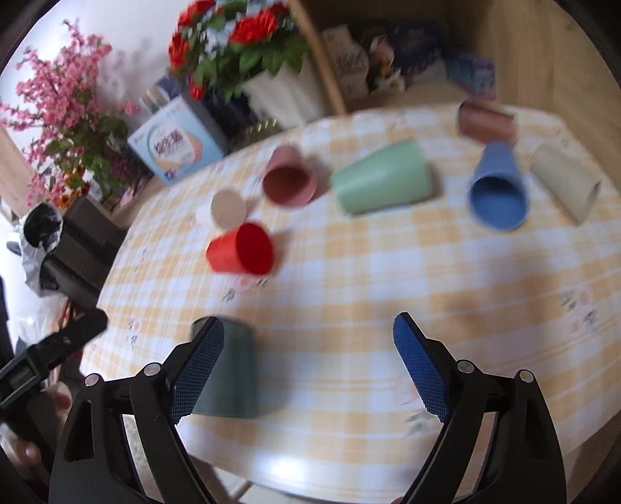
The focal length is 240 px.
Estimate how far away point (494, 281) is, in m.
0.178
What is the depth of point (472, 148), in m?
0.277
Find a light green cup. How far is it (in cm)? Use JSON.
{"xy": [382, 176], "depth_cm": 23.2}
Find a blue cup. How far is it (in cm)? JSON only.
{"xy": [498, 186], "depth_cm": 20.1}
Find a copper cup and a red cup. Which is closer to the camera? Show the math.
Copper cup: at (486, 120), depth ≈ 23.1 cm
Red cup: at (243, 250), depth ≈ 25.4 cm
Compare the depths: 23.1 < 25.4
Closer: copper cup
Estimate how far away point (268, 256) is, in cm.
28.5
